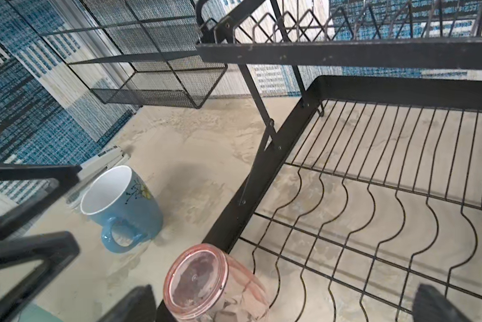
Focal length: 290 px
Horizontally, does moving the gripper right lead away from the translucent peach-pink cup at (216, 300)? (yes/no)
Yes
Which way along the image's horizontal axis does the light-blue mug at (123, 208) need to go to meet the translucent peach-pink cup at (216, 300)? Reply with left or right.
right
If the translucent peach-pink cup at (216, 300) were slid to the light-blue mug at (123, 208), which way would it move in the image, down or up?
up
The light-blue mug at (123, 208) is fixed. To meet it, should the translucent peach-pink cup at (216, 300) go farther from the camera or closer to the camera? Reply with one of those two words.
farther
